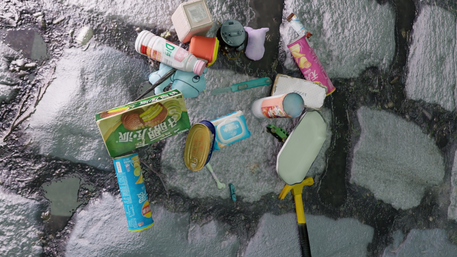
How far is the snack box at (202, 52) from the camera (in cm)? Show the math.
Opposite edges: (206, 36), (207, 66)
Actual size across the line of sight ≈ 8.8 cm
Size in pixels = √((207 − 206)² + (66 − 36)²) = 30 px
Focal length ≈ 330 px
Depth = focal length × actual size ÷ size in pixels = 330 × 8.8 ÷ 30 = 96.8 cm
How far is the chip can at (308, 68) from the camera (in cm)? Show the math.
Opposite edges: (296, 39), (327, 95)
Actual size across the line of sight ≈ 21.3 cm
Size in pixels = √((327 − 296)² + (95 − 39)²) = 64 px
Depth = focal length × actual size ÷ size in pixels = 330 × 21.3 ÷ 64 = 109.8 cm
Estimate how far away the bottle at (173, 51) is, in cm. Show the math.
Opposite edges: (136, 38), (203, 71)
Actual size across the line of sight ≈ 21.0 cm
Size in pixels = √((203 − 136)² + (71 − 38)²) = 75 px
Depth = focal length × actual size ÷ size in pixels = 330 × 21.0 ÷ 75 = 92.4 cm
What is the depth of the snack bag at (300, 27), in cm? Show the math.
Opposite edges: (288, 15), (309, 38)
Actual size across the line of sight ≈ 10.3 cm
Size in pixels = √((309 − 288)² + (38 − 15)²) = 31 px
Depth = focal length × actual size ÷ size in pixels = 330 × 10.3 ÷ 31 = 109.6 cm
